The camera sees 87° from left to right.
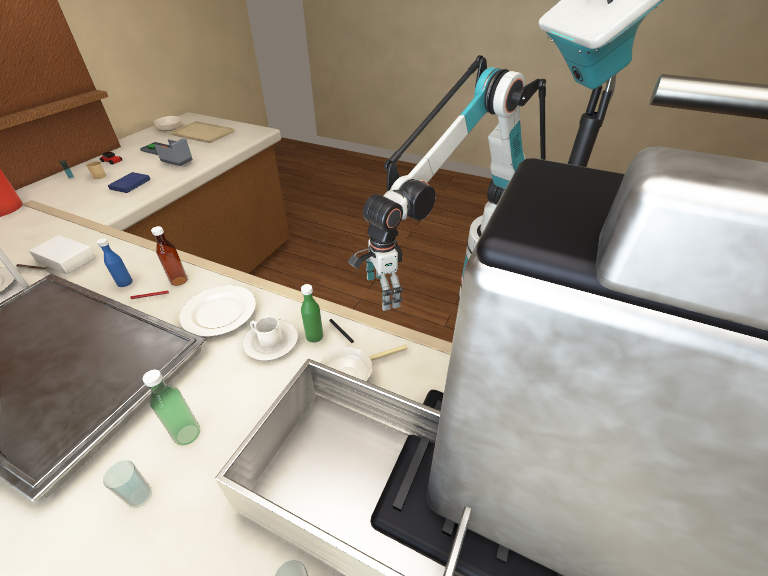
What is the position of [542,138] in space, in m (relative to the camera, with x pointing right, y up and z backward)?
(0.473, 0.446, -1.207)

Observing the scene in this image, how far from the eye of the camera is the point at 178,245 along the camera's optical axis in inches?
93.58

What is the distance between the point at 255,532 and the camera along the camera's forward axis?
0.921 m

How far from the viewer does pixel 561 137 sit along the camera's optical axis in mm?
4014

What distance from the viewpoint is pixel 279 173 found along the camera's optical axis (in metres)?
4.415

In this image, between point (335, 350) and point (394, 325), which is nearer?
point (335, 350)

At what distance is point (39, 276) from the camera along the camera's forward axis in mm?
1609

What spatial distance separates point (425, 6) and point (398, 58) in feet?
1.752

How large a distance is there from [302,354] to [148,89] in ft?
8.614

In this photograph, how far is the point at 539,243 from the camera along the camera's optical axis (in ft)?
1.401

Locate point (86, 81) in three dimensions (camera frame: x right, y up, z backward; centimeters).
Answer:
(-169.6, 117.7, -230.6)

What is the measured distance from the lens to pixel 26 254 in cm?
171.9

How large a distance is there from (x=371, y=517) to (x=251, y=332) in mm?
721

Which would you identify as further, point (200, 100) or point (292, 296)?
point (200, 100)

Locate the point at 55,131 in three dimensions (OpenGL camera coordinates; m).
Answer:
(-1.817, 0.866, -2.238)

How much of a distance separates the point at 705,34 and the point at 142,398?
14.404 ft

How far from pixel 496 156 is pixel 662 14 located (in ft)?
10.459

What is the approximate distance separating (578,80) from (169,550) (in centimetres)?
147.4

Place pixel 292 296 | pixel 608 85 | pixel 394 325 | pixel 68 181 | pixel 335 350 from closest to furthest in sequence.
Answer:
pixel 608 85 → pixel 335 350 → pixel 394 325 → pixel 292 296 → pixel 68 181

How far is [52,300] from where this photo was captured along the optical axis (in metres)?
1.430

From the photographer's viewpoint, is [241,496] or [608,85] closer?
[241,496]

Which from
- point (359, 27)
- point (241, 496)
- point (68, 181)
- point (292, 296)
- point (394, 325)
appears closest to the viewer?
point (241, 496)

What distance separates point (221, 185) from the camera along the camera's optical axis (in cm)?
254.8
